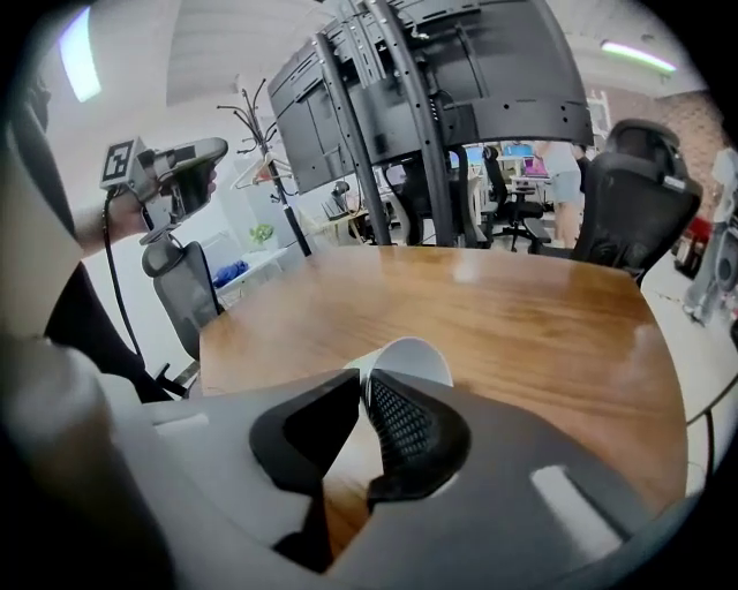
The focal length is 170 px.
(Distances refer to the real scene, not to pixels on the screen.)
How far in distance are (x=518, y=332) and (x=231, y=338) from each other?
554mm

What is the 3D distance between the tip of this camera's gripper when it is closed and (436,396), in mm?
52

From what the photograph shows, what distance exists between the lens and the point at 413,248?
474 millimetres

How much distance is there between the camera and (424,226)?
37.72 inches

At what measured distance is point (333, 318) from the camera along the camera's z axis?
309 mm

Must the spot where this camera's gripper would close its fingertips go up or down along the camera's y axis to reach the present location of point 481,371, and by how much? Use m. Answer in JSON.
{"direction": "down", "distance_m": 0.036}

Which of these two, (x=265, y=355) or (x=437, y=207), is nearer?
(x=265, y=355)

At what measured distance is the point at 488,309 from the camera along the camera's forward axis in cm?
22.4

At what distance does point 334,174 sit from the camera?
605mm

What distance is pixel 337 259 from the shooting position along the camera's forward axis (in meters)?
0.566

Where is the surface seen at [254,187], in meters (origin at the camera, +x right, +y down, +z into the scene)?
(-0.898, -0.801, 1.086)

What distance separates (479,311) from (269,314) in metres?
0.440

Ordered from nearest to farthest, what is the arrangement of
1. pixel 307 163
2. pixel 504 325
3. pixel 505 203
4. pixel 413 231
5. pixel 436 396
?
pixel 436 396 → pixel 504 325 → pixel 307 163 → pixel 413 231 → pixel 505 203

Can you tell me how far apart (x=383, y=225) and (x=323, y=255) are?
26.7cm

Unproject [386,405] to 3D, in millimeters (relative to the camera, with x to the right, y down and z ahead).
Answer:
(9, 63, 84)

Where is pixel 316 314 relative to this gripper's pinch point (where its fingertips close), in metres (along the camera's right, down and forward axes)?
(-0.100, -0.005, 0.230)

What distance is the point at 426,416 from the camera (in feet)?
0.196

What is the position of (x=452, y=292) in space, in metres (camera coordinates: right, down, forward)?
(0.141, 0.004, 0.279)

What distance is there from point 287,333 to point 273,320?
0.080 m

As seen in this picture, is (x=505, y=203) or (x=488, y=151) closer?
(x=488, y=151)

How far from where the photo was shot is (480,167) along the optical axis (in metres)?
1.677

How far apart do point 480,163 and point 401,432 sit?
8.626 feet

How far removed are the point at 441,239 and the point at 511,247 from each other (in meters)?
1.915

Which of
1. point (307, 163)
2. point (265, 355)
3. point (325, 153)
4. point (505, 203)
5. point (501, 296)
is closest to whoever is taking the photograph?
point (501, 296)

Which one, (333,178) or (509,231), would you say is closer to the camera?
(333,178)

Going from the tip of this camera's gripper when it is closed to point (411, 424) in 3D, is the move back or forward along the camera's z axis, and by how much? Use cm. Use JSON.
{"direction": "back", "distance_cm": 4.0}

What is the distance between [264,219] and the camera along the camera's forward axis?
3.980ft
